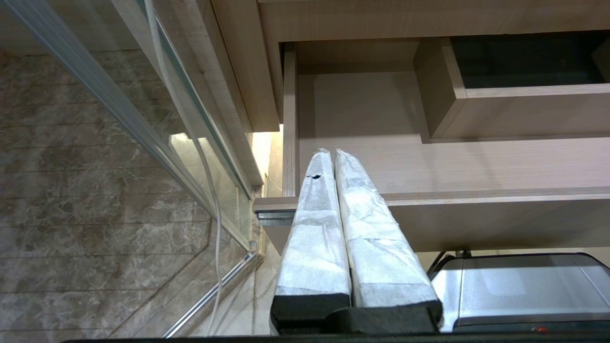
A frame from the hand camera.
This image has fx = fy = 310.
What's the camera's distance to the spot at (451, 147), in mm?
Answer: 571 millimeters.
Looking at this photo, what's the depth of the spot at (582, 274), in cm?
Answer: 46.7 centimeters.
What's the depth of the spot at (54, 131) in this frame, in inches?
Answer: 33.5 inches.
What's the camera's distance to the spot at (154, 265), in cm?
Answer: 68.7 centimeters.
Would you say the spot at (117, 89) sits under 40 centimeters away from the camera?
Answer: Yes.
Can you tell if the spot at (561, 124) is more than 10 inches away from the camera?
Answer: Yes.
